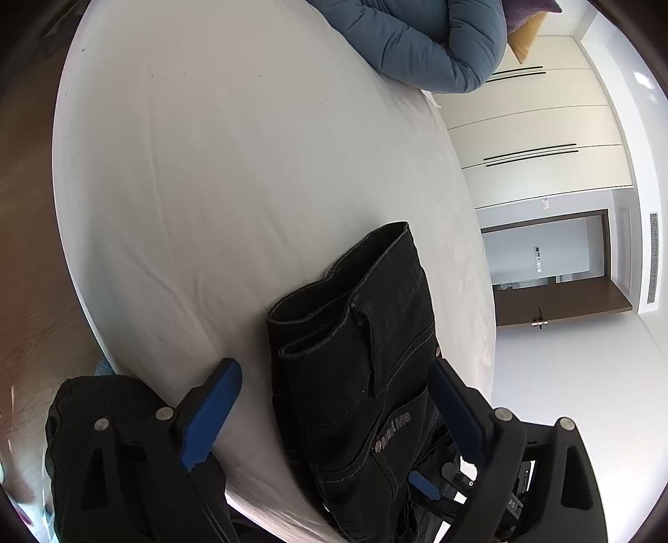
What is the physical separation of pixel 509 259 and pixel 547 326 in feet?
4.64

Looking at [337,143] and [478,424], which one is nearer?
[478,424]

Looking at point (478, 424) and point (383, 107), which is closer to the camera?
point (478, 424)

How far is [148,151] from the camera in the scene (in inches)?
3.66

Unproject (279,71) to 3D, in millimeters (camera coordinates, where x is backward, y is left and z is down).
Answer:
(-172, 51, -203)

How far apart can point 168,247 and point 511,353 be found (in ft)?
9.42

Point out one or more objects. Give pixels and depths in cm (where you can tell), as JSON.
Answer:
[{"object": "doorway", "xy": [543, 259], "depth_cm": 289.8}, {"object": "white bed", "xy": [234, 176], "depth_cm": 13.9}, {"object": "blue duvet", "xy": [422, 42]}]

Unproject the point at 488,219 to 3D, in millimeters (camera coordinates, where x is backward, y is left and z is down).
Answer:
(-2803, -1990, -895)

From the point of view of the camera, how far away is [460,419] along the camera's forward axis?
0.08 metres

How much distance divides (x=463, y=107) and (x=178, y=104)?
9.972 feet

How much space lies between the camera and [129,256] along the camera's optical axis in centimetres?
8.8

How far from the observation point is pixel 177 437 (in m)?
0.06

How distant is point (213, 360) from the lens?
11.8 cm

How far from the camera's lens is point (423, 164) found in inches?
19.56

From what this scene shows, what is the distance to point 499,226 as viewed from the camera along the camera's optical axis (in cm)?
281.8

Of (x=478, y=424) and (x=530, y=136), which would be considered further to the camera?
(x=530, y=136)

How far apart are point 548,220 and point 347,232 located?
3.68m

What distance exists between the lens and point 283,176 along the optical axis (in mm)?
171
